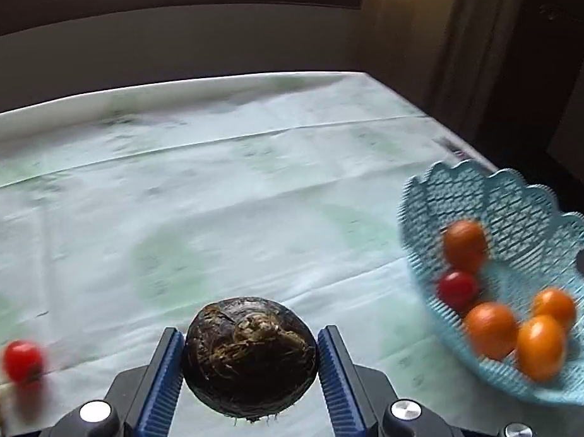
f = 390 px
- lens-to-dark brown hairy round fruit at column 252, row 355 distance: 10.4 centimeters
- breadth of the dark brown hairy round fruit at column 252, row 355: 3.8 centimeters
- the red tomato-like fruit at column 21, row 357 z distance from camera: 16.8 centimeters
- estimated depth of the light blue lattice basket: 26.8 centimeters
